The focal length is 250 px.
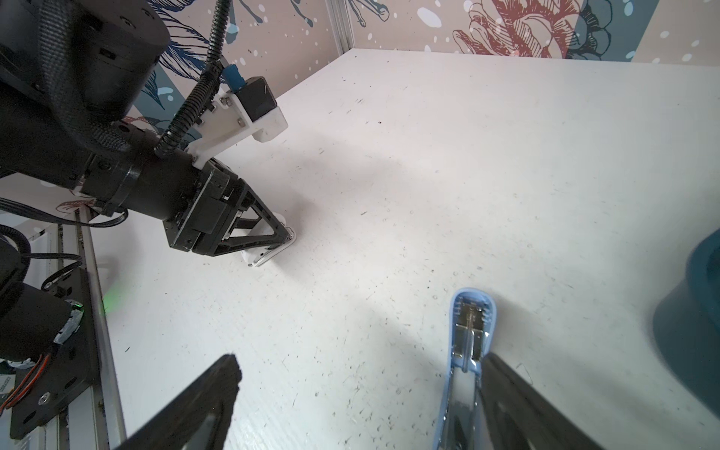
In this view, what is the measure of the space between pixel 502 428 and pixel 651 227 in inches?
9.87

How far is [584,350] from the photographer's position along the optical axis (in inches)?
6.88

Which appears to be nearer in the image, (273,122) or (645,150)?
(273,122)

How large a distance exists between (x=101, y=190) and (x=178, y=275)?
0.574 ft

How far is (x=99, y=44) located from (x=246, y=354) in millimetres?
224

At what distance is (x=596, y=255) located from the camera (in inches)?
8.32

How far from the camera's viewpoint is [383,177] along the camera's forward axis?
0.34 m

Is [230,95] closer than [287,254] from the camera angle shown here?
Yes

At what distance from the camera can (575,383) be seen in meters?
0.17

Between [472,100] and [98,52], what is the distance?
42.9cm

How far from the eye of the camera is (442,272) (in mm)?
235

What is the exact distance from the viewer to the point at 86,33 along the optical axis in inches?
4.70

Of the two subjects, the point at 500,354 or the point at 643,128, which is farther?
the point at 643,128

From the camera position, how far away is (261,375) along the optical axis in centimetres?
21.6

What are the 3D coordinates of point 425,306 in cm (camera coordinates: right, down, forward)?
(5.8, 6.9, 21.9)

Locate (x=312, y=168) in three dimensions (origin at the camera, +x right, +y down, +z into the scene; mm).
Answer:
(-72, -76, 390)

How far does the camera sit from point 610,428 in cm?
15.0

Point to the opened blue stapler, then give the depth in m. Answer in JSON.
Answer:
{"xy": [469, 331], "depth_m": 0.167}
